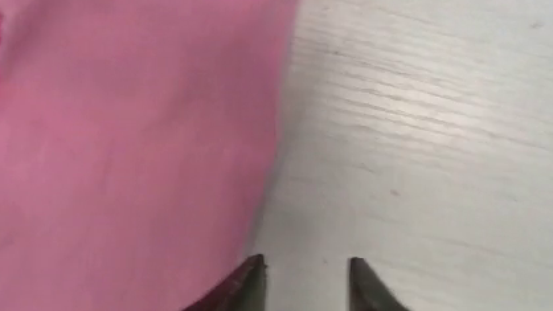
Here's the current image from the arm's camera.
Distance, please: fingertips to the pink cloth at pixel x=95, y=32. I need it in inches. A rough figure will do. roughly 4 in
